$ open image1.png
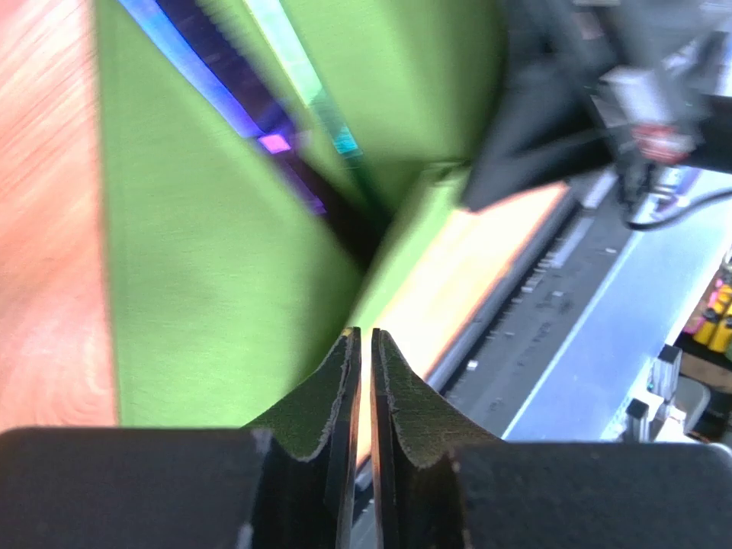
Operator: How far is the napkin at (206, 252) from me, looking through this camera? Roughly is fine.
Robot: 17 cm.
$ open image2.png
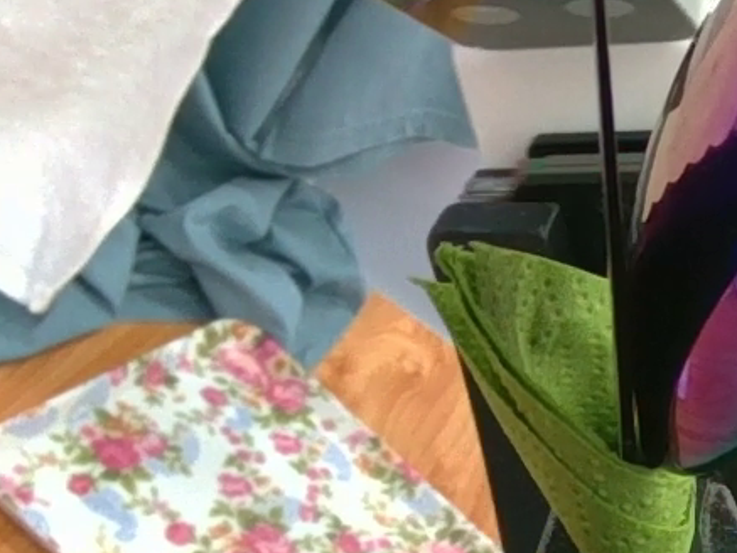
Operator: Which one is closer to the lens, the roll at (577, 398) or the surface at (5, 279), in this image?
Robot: The roll at (577, 398).
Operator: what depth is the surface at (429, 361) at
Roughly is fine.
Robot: 83 cm.
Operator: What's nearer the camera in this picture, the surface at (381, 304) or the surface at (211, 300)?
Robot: The surface at (211, 300).
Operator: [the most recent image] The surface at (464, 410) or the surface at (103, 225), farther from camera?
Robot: The surface at (464, 410).
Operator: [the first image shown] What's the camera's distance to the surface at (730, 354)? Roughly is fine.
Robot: 356 cm.
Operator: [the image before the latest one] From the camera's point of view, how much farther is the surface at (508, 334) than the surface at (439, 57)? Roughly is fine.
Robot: 15 cm.
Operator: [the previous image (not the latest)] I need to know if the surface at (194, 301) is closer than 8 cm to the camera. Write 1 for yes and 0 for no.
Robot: 0
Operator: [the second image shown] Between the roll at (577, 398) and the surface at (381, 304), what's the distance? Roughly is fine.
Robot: 75 cm.
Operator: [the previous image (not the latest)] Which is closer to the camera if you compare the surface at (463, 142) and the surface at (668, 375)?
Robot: The surface at (463, 142).
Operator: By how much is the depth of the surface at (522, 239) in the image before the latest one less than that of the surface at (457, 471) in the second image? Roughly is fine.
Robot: 42 cm.
